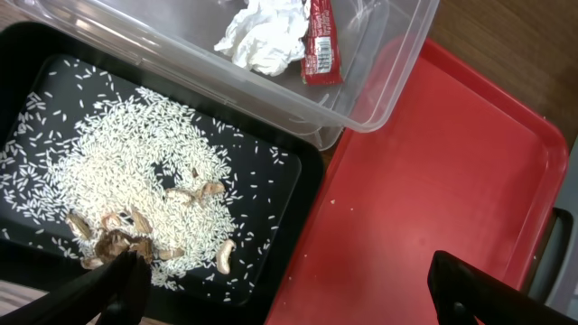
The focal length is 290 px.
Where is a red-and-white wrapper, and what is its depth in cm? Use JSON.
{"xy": [321, 60], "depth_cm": 27.9}
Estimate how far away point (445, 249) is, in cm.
35.2
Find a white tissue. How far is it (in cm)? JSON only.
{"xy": [262, 43], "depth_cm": 26.1}
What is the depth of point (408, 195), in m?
0.34
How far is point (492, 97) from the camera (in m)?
0.35
